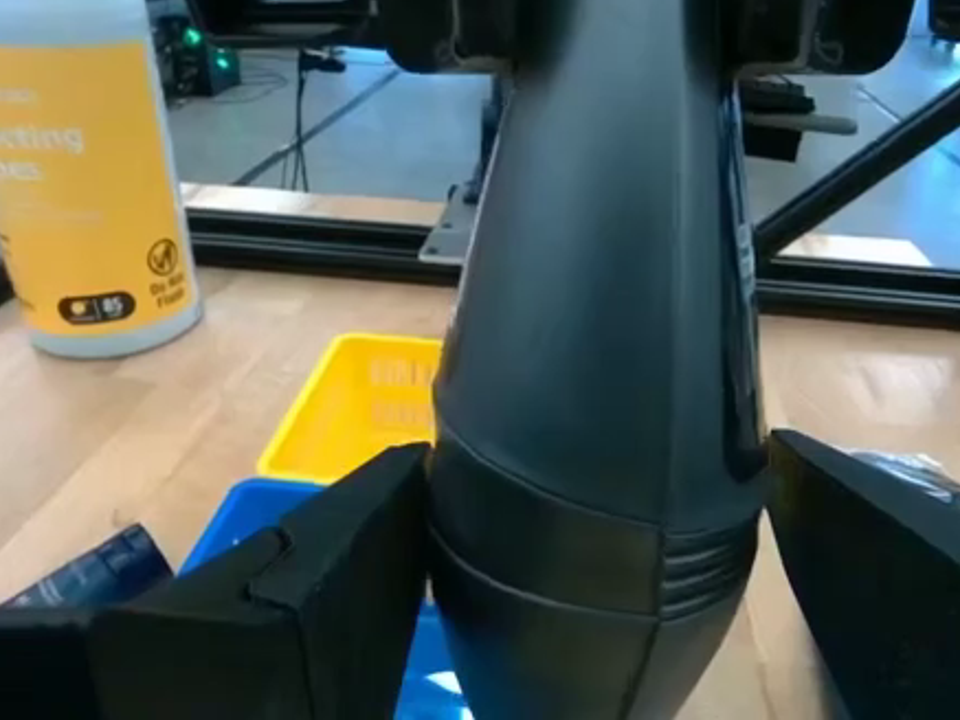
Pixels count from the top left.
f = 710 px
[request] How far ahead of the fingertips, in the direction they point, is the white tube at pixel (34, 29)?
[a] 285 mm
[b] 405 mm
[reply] [a] 285 mm
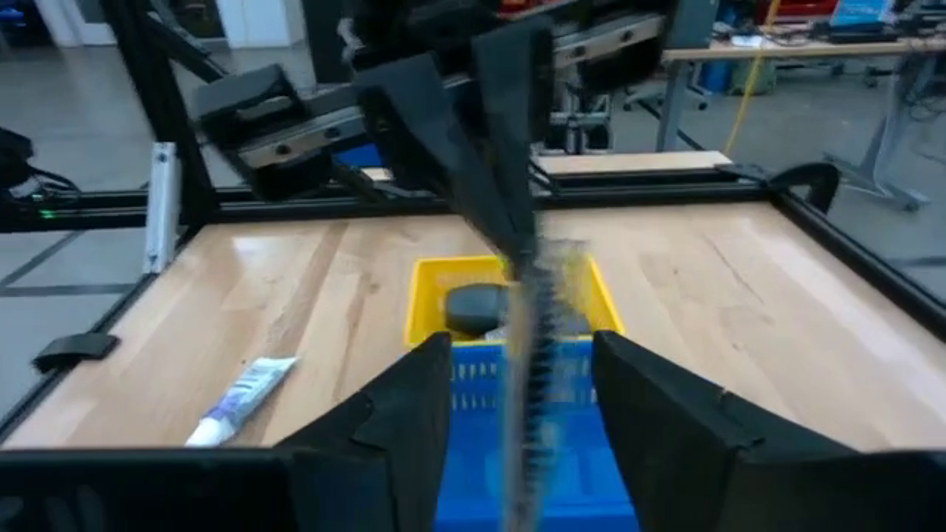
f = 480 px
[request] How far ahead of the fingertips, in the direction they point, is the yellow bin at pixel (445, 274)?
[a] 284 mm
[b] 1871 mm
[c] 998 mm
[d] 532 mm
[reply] [a] 284 mm
